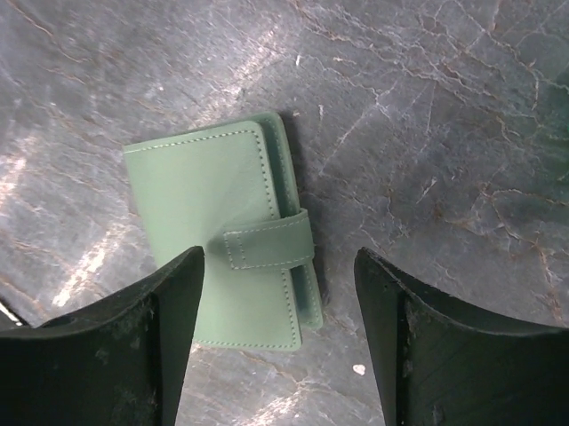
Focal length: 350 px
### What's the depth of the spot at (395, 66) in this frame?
13.8 centimeters

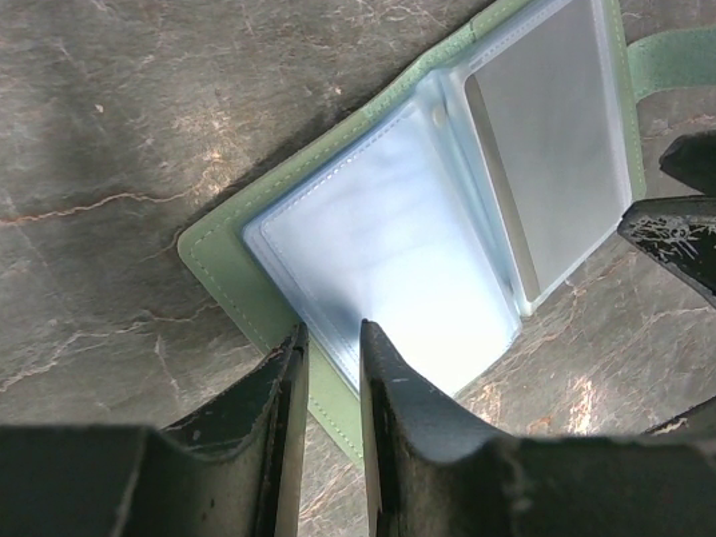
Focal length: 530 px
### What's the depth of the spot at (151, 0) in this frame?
10.9 centimeters

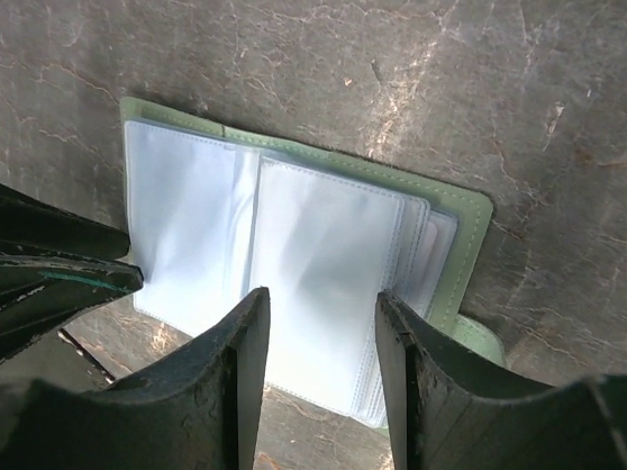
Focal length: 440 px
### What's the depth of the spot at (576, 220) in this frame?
12.6 centimeters

